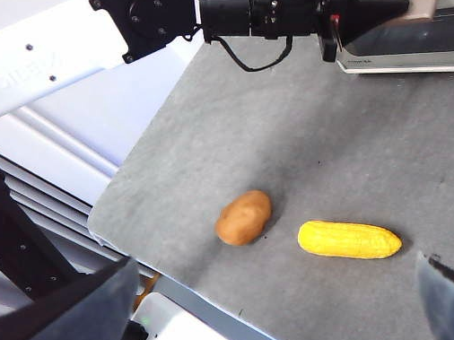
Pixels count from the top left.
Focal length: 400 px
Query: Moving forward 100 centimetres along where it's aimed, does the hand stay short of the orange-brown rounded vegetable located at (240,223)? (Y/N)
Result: N.
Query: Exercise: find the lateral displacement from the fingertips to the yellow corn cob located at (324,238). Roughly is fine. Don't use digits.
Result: Right by five centimetres.
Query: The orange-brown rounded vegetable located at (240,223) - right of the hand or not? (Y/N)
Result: N.
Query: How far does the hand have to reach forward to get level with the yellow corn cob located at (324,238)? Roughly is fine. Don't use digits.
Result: Thirty-two centimetres.
